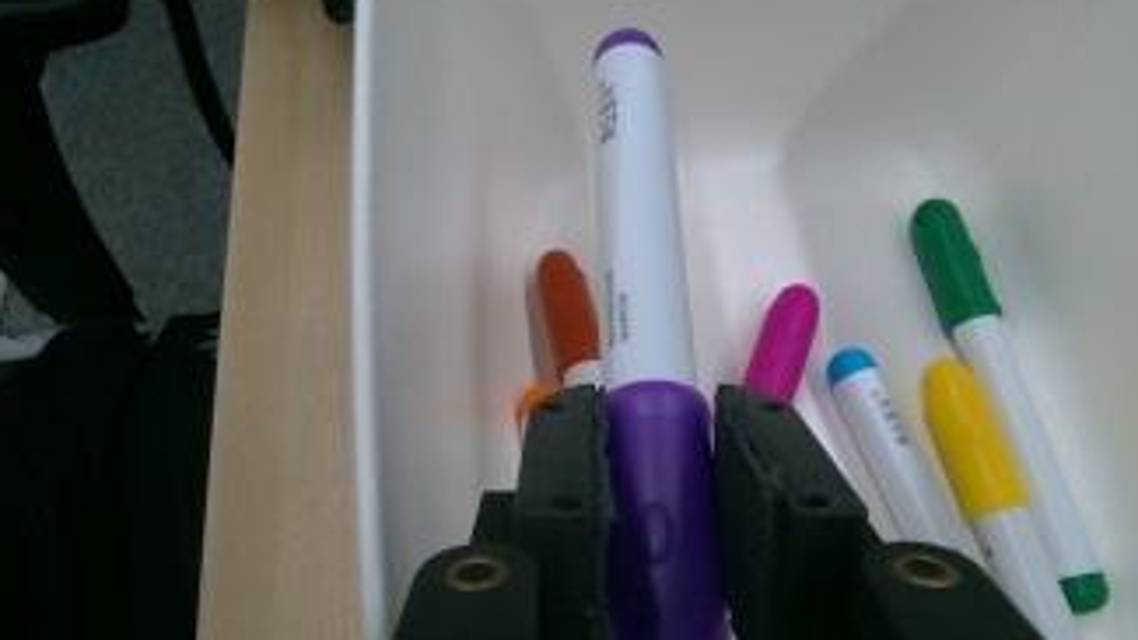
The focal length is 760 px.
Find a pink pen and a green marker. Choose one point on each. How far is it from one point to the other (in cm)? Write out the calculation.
Pink pen: pixel (789, 330), depth ≈ 22.8 cm
Green marker: pixel (968, 309), depth ≈ 23.2 cm
Difference in the image plane ≈ 5.6 cm
Depth difference = 23.2 - 22.8 = 0.4 cm
Distance = √(difference in the image plane² + depth difference²) = √(5.6² + 0.4²) = 5.6 cm
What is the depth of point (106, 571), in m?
0.292
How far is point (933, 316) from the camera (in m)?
0.246
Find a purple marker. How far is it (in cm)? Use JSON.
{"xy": [670, 627], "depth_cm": 8.5}
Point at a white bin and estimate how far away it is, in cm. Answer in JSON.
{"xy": [1108, 106], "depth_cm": 20.3}
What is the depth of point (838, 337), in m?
0.246
